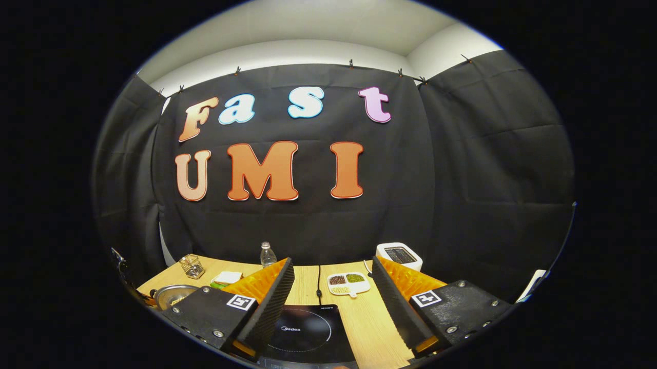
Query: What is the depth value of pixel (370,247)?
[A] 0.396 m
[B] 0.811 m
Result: B
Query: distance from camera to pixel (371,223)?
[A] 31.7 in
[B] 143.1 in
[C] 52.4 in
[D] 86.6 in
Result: A
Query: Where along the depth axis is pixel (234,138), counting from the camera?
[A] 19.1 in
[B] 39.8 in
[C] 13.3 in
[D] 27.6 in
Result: D
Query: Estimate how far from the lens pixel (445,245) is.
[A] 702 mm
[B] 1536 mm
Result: A
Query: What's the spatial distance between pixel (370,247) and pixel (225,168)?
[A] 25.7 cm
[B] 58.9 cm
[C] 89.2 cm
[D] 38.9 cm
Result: C
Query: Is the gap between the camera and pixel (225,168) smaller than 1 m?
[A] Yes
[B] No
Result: A
